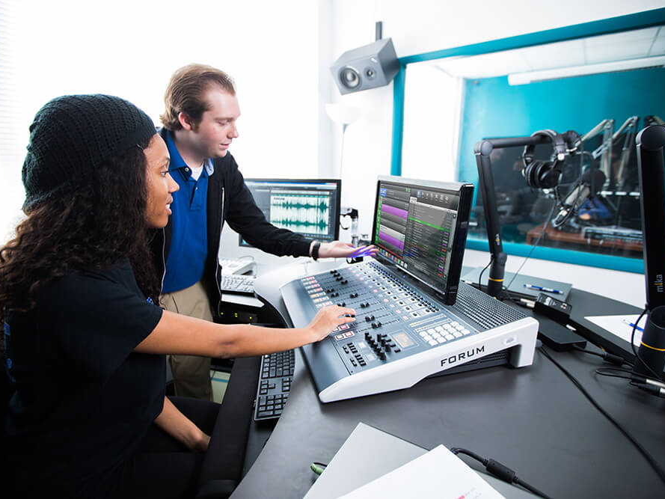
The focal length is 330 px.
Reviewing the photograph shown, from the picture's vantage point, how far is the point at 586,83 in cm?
262

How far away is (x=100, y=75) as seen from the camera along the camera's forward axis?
5.74 ft

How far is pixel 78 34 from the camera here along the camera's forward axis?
167 centimetres

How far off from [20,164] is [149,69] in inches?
33.1

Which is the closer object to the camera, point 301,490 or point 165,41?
point 301,490

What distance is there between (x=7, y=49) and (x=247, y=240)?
4.48ft

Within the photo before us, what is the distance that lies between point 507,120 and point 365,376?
9.88 feet

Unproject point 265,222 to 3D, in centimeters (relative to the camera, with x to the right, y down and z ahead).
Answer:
(-33, -13, 164)

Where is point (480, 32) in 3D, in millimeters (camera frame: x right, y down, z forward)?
(932, -1365, 2113)

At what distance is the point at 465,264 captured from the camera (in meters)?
2.55

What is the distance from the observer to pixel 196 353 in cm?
72

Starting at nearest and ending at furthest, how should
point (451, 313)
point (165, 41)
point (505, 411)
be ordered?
point (505, 411)
point (451, 313)
point (165, 41)

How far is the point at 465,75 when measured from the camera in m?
2.75

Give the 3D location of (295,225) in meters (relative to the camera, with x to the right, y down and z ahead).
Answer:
(-0.20, -0.13, 1.83)

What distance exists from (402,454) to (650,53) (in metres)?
2.94

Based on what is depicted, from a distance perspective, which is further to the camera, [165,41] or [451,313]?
[165,41]

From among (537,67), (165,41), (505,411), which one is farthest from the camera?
(537,67)

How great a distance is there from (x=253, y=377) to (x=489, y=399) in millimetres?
612

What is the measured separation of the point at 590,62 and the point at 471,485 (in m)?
2.95

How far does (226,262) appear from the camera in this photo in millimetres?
2092

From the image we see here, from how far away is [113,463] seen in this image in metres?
0.75

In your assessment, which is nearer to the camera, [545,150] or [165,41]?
[165,41]

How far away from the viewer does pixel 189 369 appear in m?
1.62
